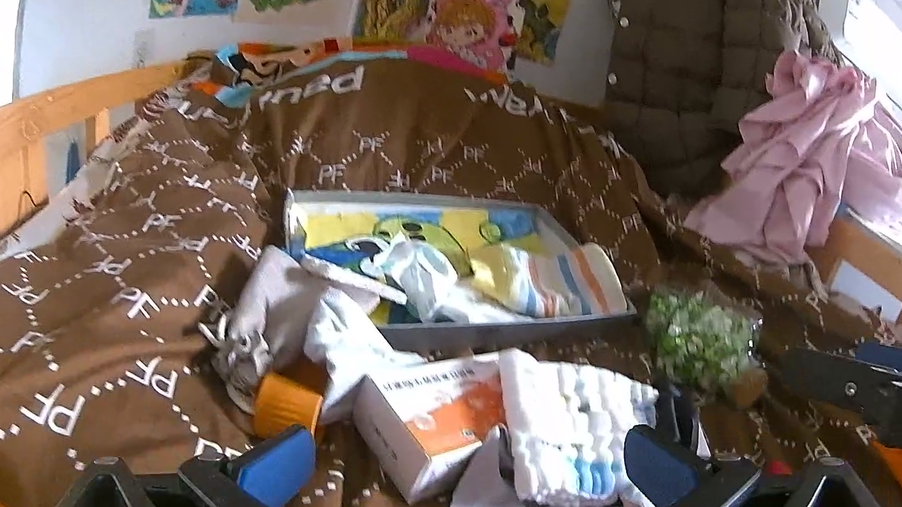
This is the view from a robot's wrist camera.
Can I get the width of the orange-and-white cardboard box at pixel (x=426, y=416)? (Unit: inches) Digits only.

3.6

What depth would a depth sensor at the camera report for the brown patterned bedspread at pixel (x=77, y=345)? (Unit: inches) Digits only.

7.9

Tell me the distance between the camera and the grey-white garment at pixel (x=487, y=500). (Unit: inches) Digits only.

11.0

